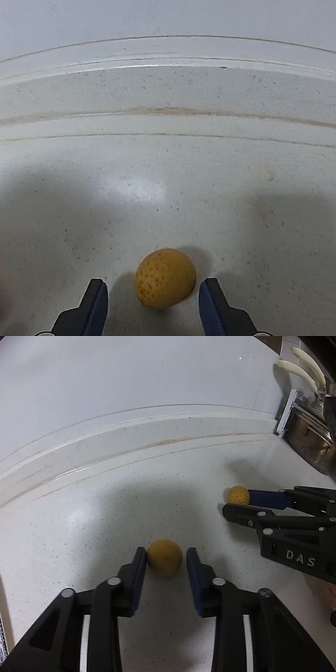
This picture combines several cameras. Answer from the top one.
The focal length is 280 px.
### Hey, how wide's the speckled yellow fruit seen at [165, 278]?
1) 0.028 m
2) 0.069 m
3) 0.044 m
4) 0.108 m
1

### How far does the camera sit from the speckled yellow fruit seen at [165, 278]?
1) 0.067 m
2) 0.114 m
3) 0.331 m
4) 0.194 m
2

